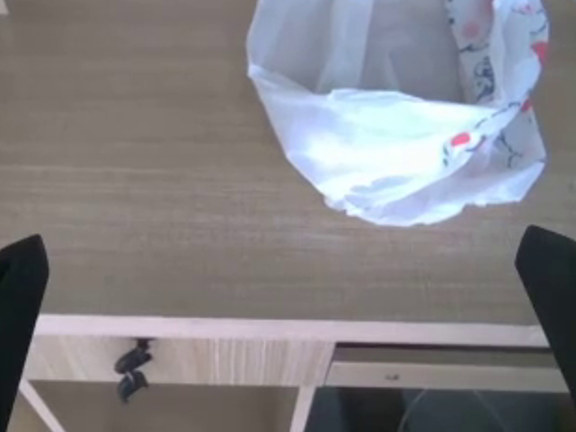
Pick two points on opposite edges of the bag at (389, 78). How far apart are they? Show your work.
Actual size ≈ 21.6 cm
Edges: (251, 78), (537, 78)
Size in pixels = 537 − 251 = 286 px
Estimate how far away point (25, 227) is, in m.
0.455
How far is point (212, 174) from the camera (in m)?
0.485
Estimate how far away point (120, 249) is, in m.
0.445
